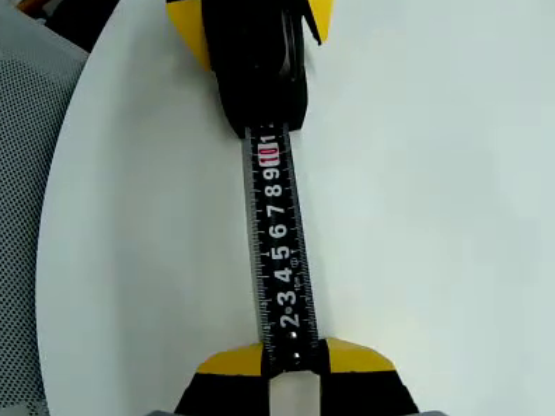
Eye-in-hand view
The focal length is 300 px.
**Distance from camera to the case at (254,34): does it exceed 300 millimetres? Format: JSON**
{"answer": false}

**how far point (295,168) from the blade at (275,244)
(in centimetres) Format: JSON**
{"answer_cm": 4.5}

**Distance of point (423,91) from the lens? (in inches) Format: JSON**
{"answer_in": 6.4}

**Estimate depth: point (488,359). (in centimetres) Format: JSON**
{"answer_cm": 10.7}

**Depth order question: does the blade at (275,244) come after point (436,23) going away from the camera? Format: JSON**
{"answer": false}

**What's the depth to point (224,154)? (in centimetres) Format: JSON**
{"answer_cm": 16.5}

